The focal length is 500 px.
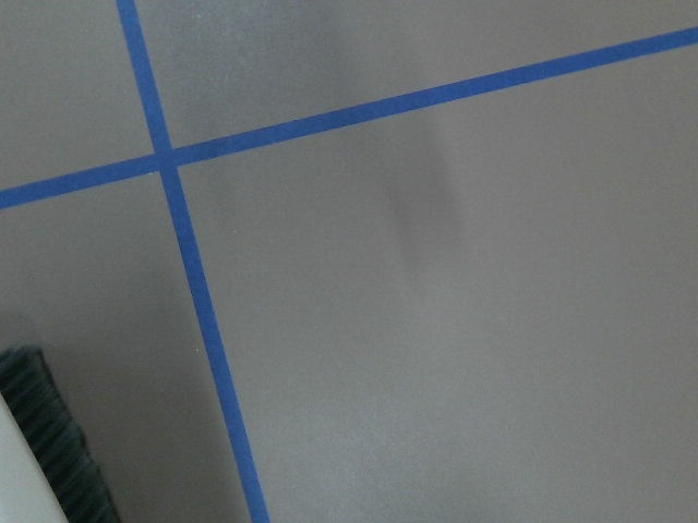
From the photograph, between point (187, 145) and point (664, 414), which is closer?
point (187, 145)

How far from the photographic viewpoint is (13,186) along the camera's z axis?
0.277m

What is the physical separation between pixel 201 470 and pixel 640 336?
0.888 ft

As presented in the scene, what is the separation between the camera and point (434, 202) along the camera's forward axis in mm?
291

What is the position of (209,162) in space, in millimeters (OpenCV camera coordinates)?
(-79, -54, 283)

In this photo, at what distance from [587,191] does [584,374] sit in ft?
0.357

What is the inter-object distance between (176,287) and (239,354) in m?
0.052

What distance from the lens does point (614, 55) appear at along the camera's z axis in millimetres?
294

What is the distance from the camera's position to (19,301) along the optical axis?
280 mm

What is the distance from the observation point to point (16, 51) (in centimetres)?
27.4

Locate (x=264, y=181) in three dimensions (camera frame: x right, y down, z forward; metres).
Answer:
(-0.049, -0.044, 0.285)

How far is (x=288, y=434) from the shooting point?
0.292 metres

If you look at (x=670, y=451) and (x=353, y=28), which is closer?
(x=353, y=28)

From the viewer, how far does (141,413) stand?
0.940 ft

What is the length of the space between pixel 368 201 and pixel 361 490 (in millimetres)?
170

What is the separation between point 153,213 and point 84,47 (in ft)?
0.320

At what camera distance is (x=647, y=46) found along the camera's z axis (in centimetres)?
29.5

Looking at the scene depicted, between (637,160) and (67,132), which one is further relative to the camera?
(637,160)

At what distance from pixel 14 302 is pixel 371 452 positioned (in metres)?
0.219

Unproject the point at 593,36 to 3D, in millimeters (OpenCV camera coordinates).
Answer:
(142, -130, 293)

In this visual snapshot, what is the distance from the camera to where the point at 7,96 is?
0.902 feet
